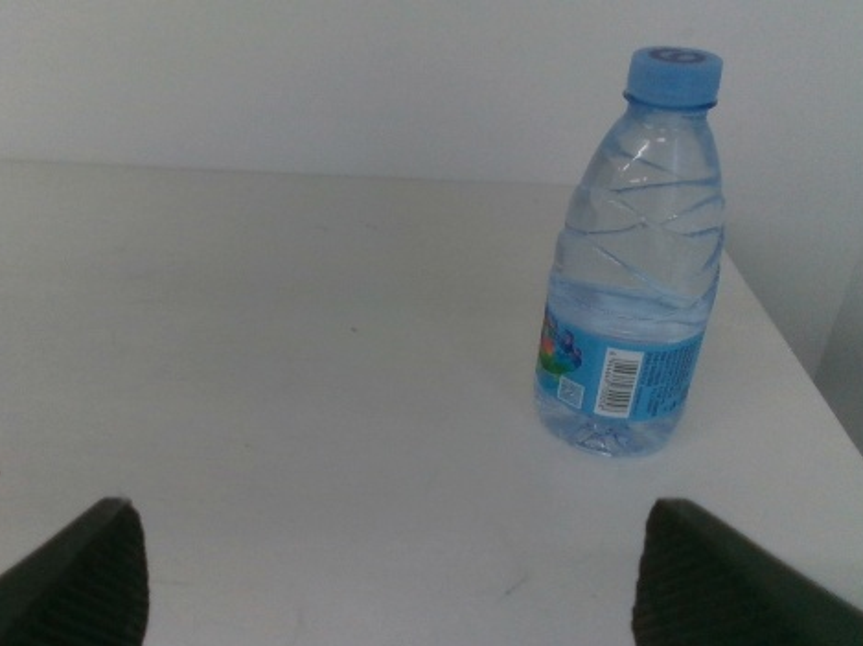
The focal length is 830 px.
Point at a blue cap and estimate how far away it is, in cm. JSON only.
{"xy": [674, 74], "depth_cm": 28.9}
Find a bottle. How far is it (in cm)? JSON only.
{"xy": [637, 256], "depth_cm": 31.8}
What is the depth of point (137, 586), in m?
0.112
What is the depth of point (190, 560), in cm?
31.2
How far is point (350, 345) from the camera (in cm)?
43.7
